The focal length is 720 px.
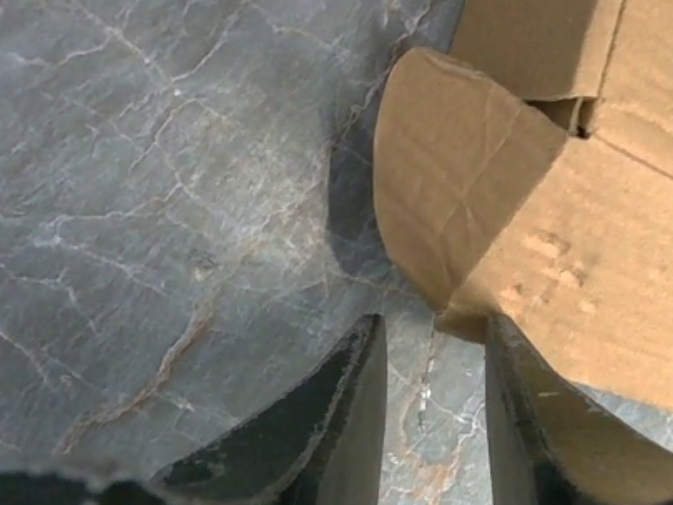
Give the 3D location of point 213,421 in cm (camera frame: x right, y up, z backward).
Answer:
(-2.4, -3.4, -15.2)

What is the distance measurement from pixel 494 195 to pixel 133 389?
7.8 centimetres

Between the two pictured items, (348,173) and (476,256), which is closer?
(476,256)

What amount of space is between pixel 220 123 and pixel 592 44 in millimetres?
73

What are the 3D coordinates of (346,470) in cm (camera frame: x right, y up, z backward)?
(0.1, -2.6, -8.8)

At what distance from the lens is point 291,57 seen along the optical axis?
15.1 centimetres

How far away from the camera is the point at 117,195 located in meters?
0.140

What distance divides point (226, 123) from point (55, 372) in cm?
5.6

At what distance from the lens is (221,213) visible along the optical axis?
14.8cm

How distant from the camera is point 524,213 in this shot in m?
0.128

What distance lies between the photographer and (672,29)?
128 mm

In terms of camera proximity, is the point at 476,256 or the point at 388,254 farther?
the point at 388,254

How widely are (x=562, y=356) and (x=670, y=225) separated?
36 mm

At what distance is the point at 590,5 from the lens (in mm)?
122

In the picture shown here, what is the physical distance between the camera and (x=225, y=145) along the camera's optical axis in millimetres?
147

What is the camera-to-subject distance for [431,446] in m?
0.173

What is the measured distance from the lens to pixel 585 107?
12.4cm

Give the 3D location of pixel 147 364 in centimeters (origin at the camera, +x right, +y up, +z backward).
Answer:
(-3.6, -2.2, -14.6)

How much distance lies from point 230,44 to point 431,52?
41 millimetres

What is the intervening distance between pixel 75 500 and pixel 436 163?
113 mm

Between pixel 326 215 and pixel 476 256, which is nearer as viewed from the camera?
pixel 476 256
